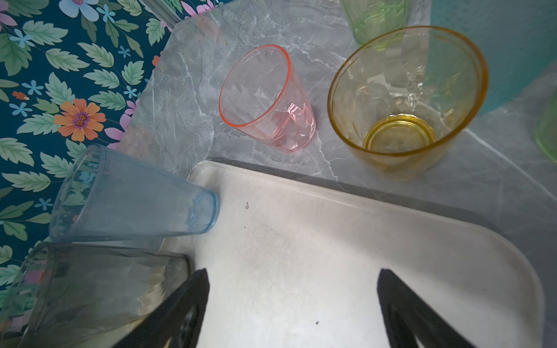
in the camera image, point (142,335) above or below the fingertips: below
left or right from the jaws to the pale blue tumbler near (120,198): left
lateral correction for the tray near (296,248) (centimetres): right by 0.9
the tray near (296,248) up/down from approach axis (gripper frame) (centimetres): down by 7.8
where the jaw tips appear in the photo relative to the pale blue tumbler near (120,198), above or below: below
